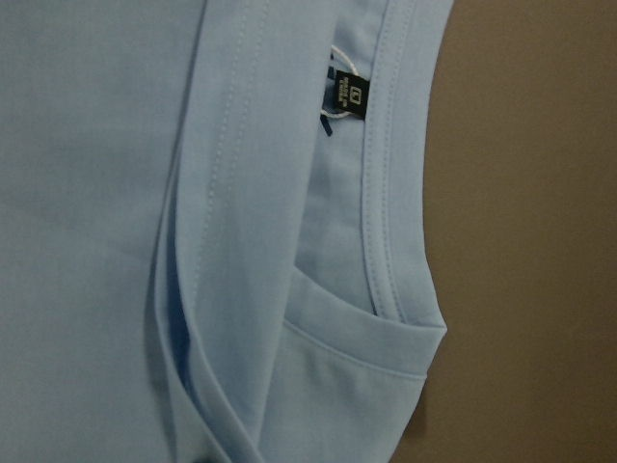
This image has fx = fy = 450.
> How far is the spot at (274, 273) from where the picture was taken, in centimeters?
15 cm
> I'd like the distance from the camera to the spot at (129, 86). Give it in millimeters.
146 mm
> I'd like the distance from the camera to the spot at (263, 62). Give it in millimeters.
155 mm
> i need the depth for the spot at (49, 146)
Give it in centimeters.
14 cm
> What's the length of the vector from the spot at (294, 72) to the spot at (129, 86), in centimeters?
6 cm
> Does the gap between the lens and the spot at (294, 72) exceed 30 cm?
no
